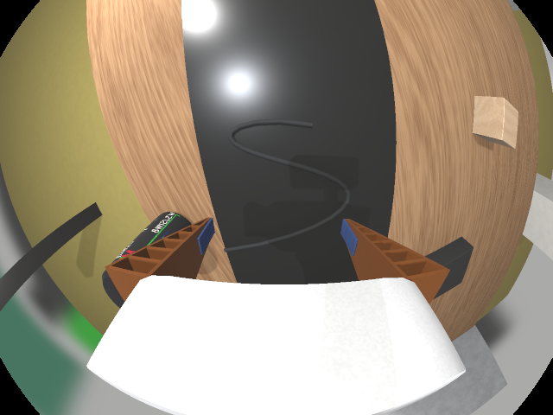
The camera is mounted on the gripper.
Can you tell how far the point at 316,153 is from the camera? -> 19.1 centimeters
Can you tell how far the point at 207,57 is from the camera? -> 14.8 centimeters
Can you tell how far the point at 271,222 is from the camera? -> 22.4 centimeters
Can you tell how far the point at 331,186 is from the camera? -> 20.5 centimeters
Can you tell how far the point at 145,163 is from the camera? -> 19.7 centimeters
